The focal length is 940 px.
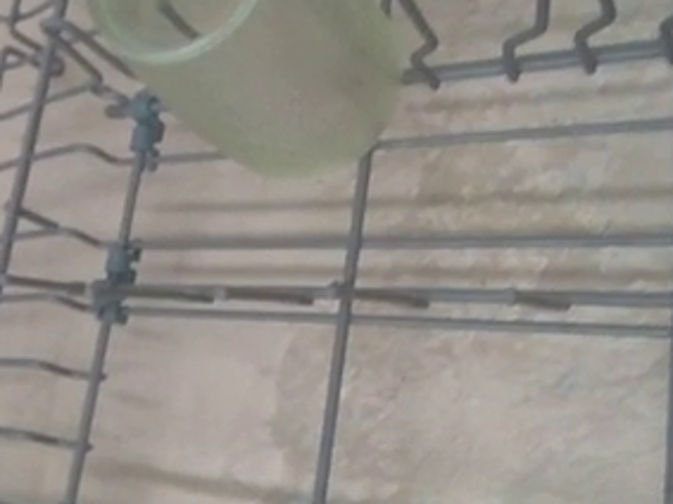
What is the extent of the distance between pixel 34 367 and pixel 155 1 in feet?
0.721

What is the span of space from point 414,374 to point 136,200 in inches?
6.65

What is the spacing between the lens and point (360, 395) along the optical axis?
0.367 metres

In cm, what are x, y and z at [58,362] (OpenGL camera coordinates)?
(-13.3, -5.3, -43.5)

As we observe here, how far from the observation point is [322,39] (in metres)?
0.284

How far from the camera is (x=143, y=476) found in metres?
0.394

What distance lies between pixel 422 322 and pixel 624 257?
72 mm

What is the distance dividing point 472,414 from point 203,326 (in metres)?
0.125

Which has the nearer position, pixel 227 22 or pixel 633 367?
pixel 227 22

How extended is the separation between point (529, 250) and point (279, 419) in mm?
116

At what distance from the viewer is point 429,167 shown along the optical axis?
38.7 cm

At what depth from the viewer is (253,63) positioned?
263 mm

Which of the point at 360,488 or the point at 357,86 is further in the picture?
the point at 360,488

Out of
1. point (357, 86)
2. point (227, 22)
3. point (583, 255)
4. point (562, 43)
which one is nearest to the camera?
point (227, 22)

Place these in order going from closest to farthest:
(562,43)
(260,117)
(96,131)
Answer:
1. (260,117)
2. (562,43)
3. (96,131)

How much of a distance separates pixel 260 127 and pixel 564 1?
15.5 cm

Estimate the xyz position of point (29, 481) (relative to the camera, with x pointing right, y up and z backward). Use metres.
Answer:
(-0.142, -0.107, -0.418)

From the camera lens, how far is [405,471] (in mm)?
349

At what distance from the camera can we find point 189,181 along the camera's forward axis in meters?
0.437

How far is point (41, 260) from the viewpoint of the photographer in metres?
0.462

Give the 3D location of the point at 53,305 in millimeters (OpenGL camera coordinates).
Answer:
(-140, -26, -449)

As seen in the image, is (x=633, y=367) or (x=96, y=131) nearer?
(x=633, y=367)

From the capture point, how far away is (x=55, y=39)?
439mm
